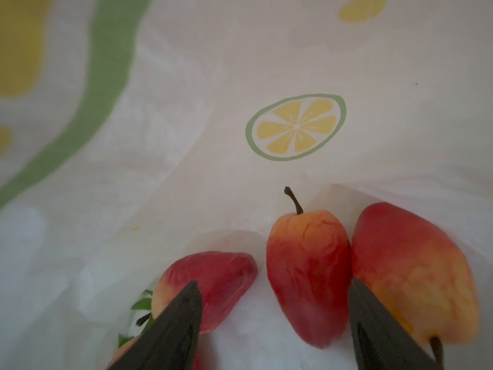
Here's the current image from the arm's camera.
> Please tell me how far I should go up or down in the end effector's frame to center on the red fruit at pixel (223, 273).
4.3 cm down.
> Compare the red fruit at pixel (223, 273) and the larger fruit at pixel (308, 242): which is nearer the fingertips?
The larger fruit.
